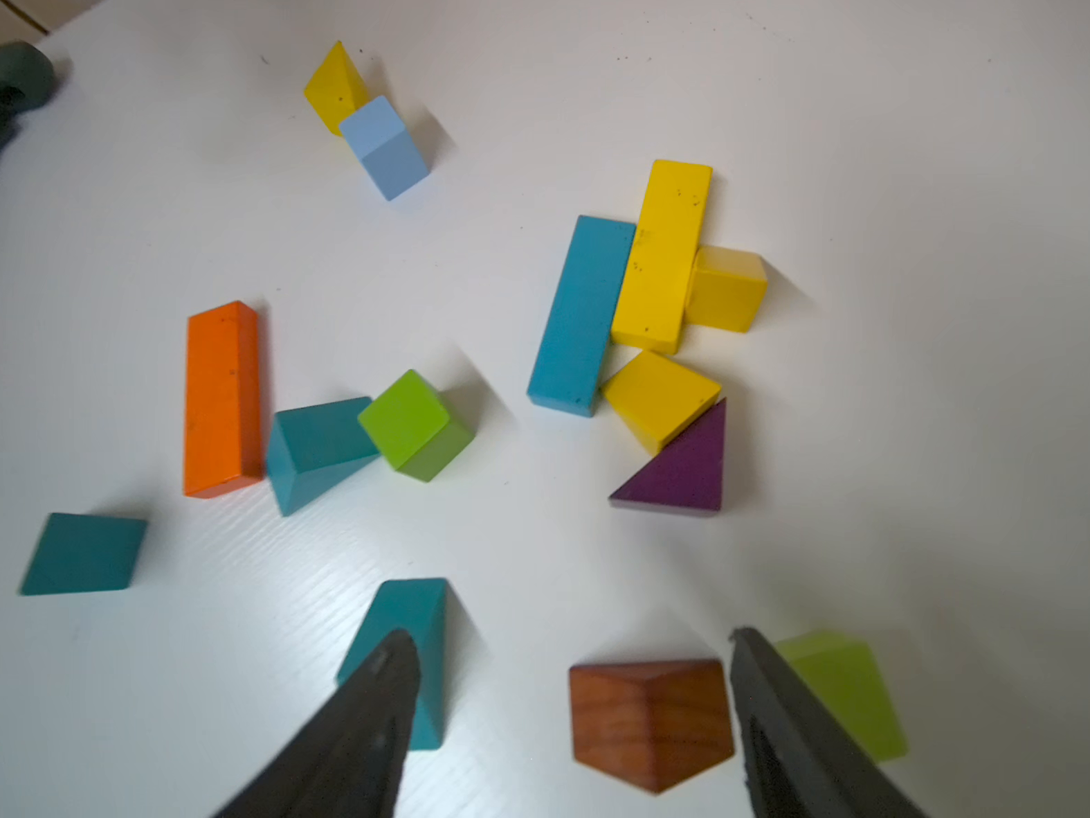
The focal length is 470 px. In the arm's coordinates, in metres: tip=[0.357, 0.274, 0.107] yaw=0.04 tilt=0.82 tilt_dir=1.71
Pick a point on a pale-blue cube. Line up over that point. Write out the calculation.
Pale-blue cube: at (374, 129)
Spot straight below the gripper: (595, 620)
Error right in the image ≈ -0.113 m
Error up in the image ≈ 0.223 m
Image right, in the arm's axes = (cos(yaw), sin(yaw)) = (cos(0.04), sin(0.04)) = (0.999, 0.040)
Image up, in the arm's axes = (-sin(yaw), cos(yaw)) = (-0.040, 0.999)
Move = error right * image right + error up * image up = -0.113 * (0.999, 0.040) + 0.223 * (-0.040, 0.999) = (-0.122, 0.218) m
New position = tip + move = (0.357, 0.274) + (-0.122, 0.218) = (0.235, 0.492) m
Length of the move = sqrt((-0.122)^2 + 0.218^2) = 0.250 m
Already lined up (within 0.02 m)? 0.250 >= 0.02, so no
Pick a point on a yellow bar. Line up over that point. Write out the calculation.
Yellow bar: at (655, 288)
Spot straight below the gripper: (595, 620)
Error right in the image ≈ 0.030 m
Error up in the image ≈ 0.132 m
Image right, in the arm's axes = (cos(yaw), sin(yaw)) = (cos(0.04), sin(0.04)) = (0.999, 0.040)
Image up, in the arm's axes = (-sin(yaw), cos(yaw)) = (-0.040, 0.999)
Move = error right * image right + error up * image up = 0.030 * (0.999, 0.040) + 0.132 * (-0.040, 0.999) = (0.025, 0.133) m
New position = tip + move = (0.357, 0.274) + (0.025, 0.133) = (0.382, 0.407) m
Length of the move = sqrt(0.025^2 + 0.133^2) = 0.135 m
Already lined up (within 0.02 m)? 0.135 >= 0.02, so no
